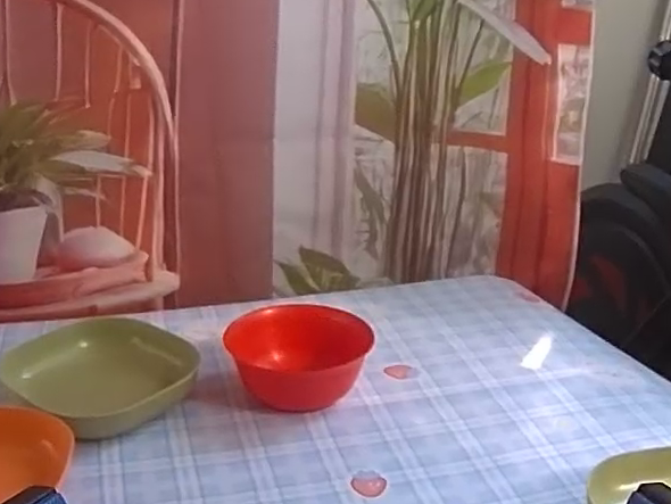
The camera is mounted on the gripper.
Q: Which horizontal direction in the frame leads the green plate at [110, 372] to the small red bowl at [281, 337]?
A: Right
Q: Does the small red bowl at [281, 337] measure under 6 in across?
A: Yes
